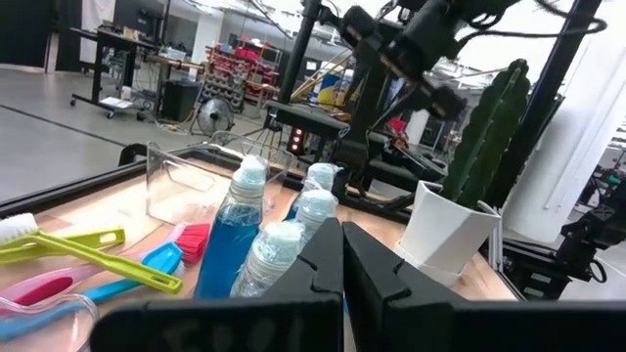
To approach the pink brush at x=42, y=286, should a gripper at the image's centre head left or right in the picture?
left
Which way should the camera turn, right or left, for the pink brush at x=42, y=286 to still be visible after whatever is at the centre of the current view has left the frame?
left
